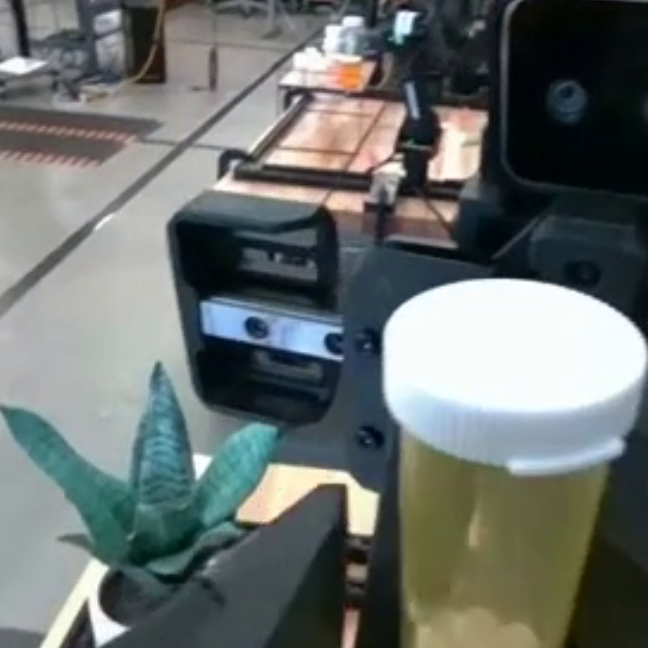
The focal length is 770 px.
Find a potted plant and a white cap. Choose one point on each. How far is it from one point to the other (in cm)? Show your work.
Potted plant: pixel (158, 515), depth ≈ 50.0 cm
White cap: pixel (513, 356), depth ≈ 8.0 cm
Difference across the image ≈ 18.8 cm
Depth difference = 50.0 − 8.0 = 42.0 cm
Distance = √(difference across the image² + depth difference²) = √(18.8² + 42.0²) = 46.0 cm
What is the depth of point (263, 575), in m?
0.08
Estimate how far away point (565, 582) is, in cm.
9.1
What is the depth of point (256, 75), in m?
5.74
